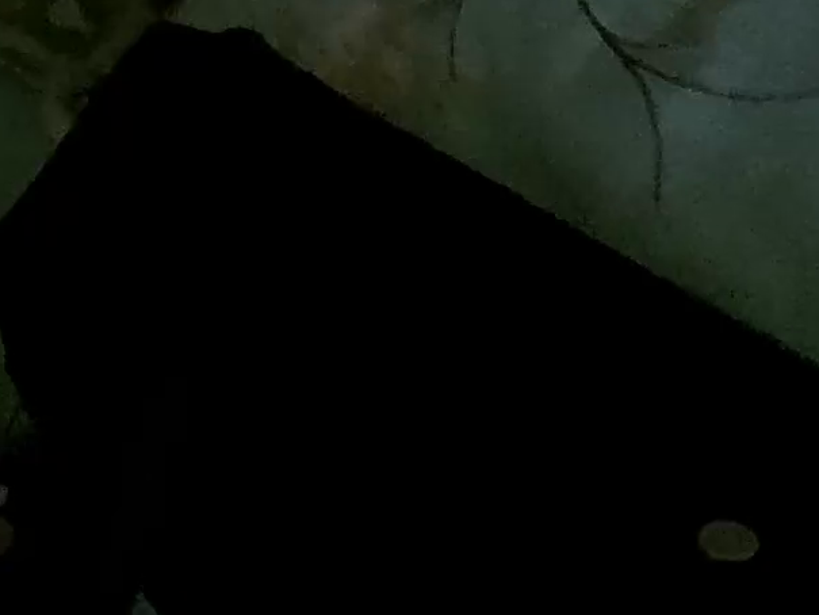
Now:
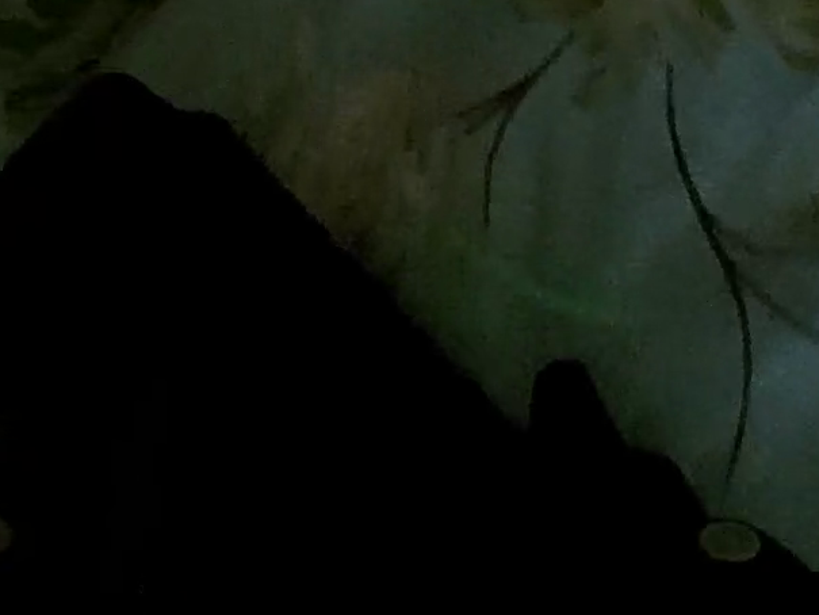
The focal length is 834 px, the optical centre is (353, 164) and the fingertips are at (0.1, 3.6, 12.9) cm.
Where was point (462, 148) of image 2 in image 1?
[427, 31]
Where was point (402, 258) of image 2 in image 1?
[394, 108]
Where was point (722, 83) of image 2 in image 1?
out of view
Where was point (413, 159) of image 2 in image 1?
[392, 50]
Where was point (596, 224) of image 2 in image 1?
[529, 56]
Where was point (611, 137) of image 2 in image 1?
[531, 1]
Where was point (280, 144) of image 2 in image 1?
[298, 56]
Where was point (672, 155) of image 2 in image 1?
[576, 2]
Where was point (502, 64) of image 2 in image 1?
out of view
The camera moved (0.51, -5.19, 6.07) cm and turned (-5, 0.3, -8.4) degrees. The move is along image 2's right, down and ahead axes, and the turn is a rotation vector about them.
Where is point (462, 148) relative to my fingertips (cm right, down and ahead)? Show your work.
In image 1: (427, 31)
Lens distortion: small
With the camera's turn undone = (427, 31) rotated by (5, -0.3, 8.4) degrees = (448, -32)
Disparity in y = -32 − 148 = -180 px
Pixels from centre = -32 − 164 = -196 px
Depth = (focal length × move down − pixels from centre × move ahead) ÷ disparity = (834 × (-5.19) − (-196) × 6.07) ÷ (-180) = (-4328.46 − (-1189.72)) ÷ (-180) = -3138.74 ÷ (-180) = 17.4 cm
Right of the camera = (x − centre x) × depth ÷ focal length = (462 − 353) × 17.4 ÷ 834 = 2.3 cm
Down from the camera = (y − centre y) × depth ÷ focal length = (148 − 164) × 17.4 ÷ 834 = -0.3 cm
From the fingertips = (right, down, depth) − fingertips = (2.3, -0.3, 17.4) − (0.1, 3.6, 12.9) = (2.2, -3.9, 4.5) cm
Between the fingers? no
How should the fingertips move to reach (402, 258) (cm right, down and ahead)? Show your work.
In image 1: (394, 108)
Lens distortion: small
With the camera's turn undone = (394, 108) rotated by (5, -0.3, 8.4) degrees = (403, 41)
Disparity in y = 41 − 258 = -217 px
Pixels from centre = 41 − 164 = -123 px
Depth = (focal length × move down − pixels from centre × move ahead) ÷ disparity = (834 × (-5.19) − (-123) × 6.07) ÷ (-217) = (-4328.46 − (-746.61)) ÷ (-217) = -3581.85 ÷ (-217) = 16.5 cm
Right of the camera = (x − centre x) × depth ÷ focal length = (402 − 353) × 16.5 ÷ 834 = 1.0 cm
Down from the camera = (y − centre y) × depth ÷ focal length = (258 − 164) × 16.5 ÷ 834 = 1.9 cm
From the fingertips = (right, down, depth) − fingertips = (1.0, 1.9, 16.5) − (0.1, 3.6, 12.9) = (0.9, -1.7, 3.6) cm
Between the fingers? no
